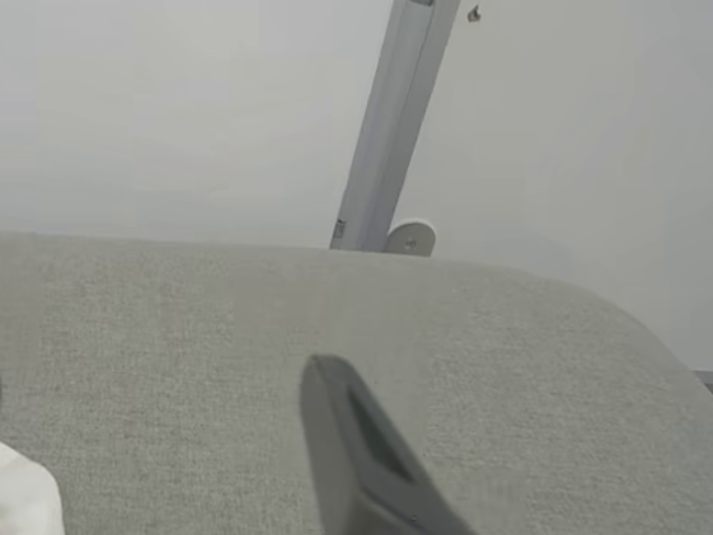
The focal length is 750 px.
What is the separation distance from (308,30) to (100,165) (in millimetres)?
181

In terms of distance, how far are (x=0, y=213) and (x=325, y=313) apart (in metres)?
0.30

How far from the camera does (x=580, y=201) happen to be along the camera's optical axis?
0.74 metres

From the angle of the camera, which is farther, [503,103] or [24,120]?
[503,103]

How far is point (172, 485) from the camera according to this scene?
0.28m

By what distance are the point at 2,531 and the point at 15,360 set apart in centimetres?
9.3

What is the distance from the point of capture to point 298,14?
526 mm

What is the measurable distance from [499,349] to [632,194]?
1.262 feet

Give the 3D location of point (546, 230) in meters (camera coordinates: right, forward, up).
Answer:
(0.162, 0.750, 0.034)

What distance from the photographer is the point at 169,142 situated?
553mm

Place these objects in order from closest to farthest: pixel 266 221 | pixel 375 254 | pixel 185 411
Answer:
pixel 185 411, pixel 375 254, pixel 266 221

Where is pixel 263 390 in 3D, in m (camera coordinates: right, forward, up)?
(-0.040, 0.333, -0.054)

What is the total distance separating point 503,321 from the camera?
442mm

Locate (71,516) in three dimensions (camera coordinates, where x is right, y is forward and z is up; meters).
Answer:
(-0.098, 0.251, -0.089)

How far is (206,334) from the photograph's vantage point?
13.87 inches

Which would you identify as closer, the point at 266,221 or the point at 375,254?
the point at 375,254

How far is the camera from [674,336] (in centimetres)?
87.2

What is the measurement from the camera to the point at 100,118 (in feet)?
1.72

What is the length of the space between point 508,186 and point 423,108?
4.63 inches

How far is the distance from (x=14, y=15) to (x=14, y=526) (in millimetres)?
367

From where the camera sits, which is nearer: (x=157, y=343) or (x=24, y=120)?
(x=157, y=343)

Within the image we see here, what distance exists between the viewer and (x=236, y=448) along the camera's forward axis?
0.30 metres

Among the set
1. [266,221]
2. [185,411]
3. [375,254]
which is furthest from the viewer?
[266,221]
